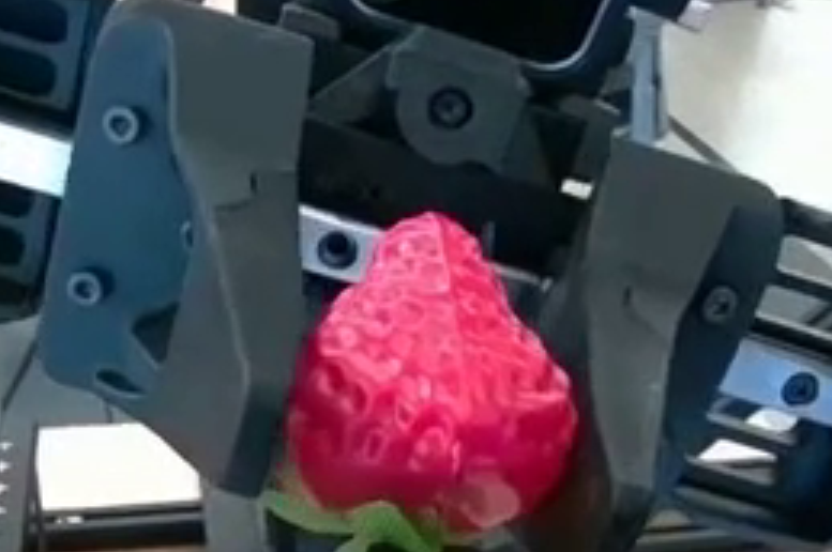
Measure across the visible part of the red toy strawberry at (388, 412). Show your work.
True span ≈ 2.9 cm
Edges: (295, 469), (529, 328)
Apparent span = sqrt((529 - 295)^2 + (469 - 328)^2) = 273 px
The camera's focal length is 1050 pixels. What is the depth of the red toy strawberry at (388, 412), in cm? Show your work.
Distance from the camera = focal length * true span / apparent span = 1050 * 2.9 / 273 = 11.2 cm
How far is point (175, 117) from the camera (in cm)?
13.8
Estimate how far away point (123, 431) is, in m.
0.733
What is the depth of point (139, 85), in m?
0.145
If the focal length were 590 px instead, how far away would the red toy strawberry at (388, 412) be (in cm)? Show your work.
Distance from the camera = focal length * true span / apparent span = 590 * 2.9 / 273 = 6.3 cm
